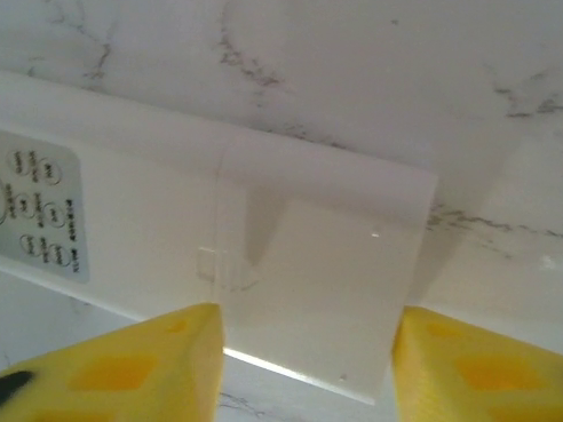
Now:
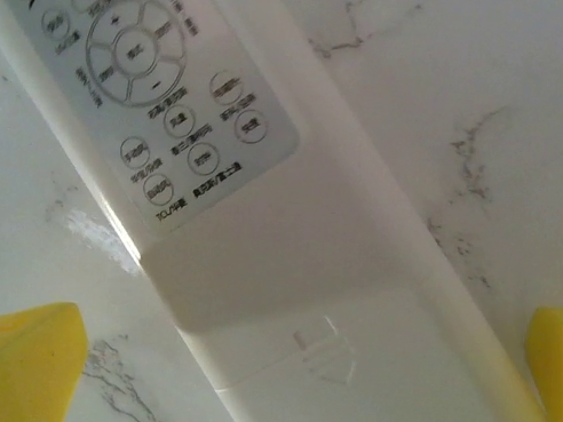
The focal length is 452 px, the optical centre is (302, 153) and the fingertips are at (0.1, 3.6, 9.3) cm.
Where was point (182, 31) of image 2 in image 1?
out of view
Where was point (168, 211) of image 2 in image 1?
[75, 263]
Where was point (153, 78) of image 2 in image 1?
out of view
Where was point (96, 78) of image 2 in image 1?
out of view
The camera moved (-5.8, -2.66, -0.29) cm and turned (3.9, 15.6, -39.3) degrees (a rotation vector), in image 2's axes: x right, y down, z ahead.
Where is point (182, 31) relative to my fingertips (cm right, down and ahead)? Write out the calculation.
In image 1: out of view, so can't triangulate
Estimated depth ≈ 8.4 cm
Right of the camera = (x - centre x) · depth / focal length = (182 - 302) · 8.4 / 452 = -2.2 cm
Down from the camera = (y - centre y) · depth / focal length = (31 - 153) · 8.4 / 452 = -2.3 cm
Offset = (right, down, depth) - fingertips = (-2.2, -2.3, 8.4) - (0.1, 3.6, 9.3) = (-2.3, -5.9, -0.9) cm
Between the fingers? no
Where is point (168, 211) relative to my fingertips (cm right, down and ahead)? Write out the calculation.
In image 1: (75, 263)
Lens distortion: small
With the camera's turn undone = (75, 263) rotated by (-3.9, -15.6, 39.3) degrees = (-139, 65)
Parallax in x = -139 - 168 = -307 px
Pixels from centre = -139 - 302 = -441 px
Depth = (focal length · move right - pixels from centre · move ahead) / parallax = (452 · (-5.8) - (-441) · (-0.29)) / (-307) = (-2621.6 - 127.89) / (-307) = -2749.49 / (-307) = 9.0 cm
Right of the camera = (x - centre x) · depth / focal length = (168 - 302) · 9.0 / 452 = -2.7 cm
Down from the camera = (y - centre y) · depth / focal length = (211 - 153) · 9.0 / 452 = 1.2 cm
Offset = (right, down, depth) - fingertips = (-2.7, 1.2, 9.0) - (0.1, 3.6, 9.3) = (-2.8, -2.4, -0.3) cm
Between the fingers? no
